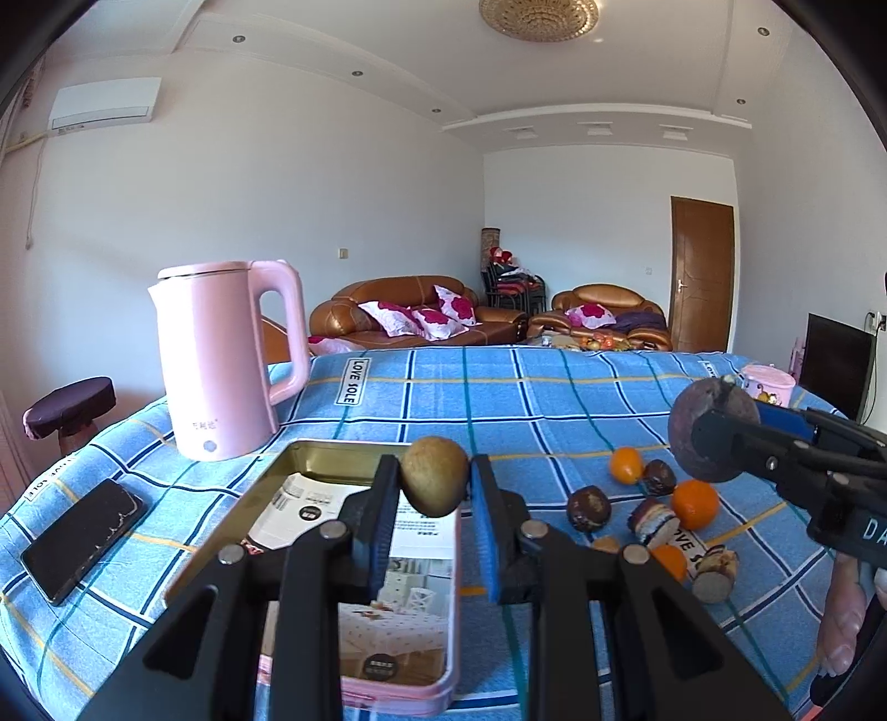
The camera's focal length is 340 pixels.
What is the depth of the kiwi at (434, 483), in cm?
11.6
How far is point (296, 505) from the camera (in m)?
0.255
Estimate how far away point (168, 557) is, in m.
0.171
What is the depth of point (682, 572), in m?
0.145
